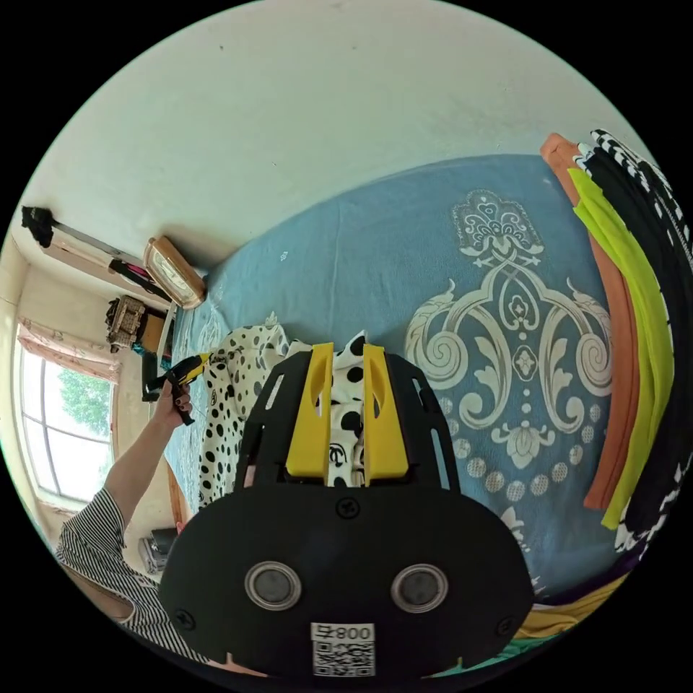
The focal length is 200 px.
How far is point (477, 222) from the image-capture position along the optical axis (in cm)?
21.7

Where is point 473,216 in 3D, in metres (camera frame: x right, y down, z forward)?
(0.184, -0.200, 0.221)

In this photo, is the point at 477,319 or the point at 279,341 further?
the point at 279,341

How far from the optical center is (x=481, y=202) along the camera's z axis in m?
0.217

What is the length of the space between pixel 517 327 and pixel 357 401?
0.207 meters

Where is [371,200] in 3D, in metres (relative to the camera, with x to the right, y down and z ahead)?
(0.046, -0.301, 0.331)

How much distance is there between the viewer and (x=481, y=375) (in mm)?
188

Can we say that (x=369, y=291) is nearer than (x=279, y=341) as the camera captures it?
Yes

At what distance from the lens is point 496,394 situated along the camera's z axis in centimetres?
17.6

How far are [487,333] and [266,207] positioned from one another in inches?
25.00

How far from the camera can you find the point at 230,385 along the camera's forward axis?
0.439 metres

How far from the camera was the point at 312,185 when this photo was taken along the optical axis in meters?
0.399

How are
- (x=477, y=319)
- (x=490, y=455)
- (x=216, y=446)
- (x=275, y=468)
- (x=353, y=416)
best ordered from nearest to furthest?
(x=275, y=468), (x=490, y=455), (x=477, y=319), (x=353, y=416), (x=216, y=446)

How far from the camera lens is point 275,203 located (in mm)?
463

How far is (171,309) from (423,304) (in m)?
1.418

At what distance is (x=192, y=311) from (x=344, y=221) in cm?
101.0

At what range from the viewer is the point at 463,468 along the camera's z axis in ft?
0.571

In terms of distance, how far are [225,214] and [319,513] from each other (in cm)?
78.5

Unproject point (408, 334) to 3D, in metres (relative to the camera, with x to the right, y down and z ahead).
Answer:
(0.076, -0.024, 0.245)

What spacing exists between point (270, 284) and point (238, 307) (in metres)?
0.156

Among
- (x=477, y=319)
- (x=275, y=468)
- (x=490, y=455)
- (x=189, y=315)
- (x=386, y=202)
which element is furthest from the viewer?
(x=189, y=315)

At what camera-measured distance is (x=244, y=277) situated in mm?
560

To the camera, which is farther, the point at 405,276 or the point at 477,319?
the point at 405,276
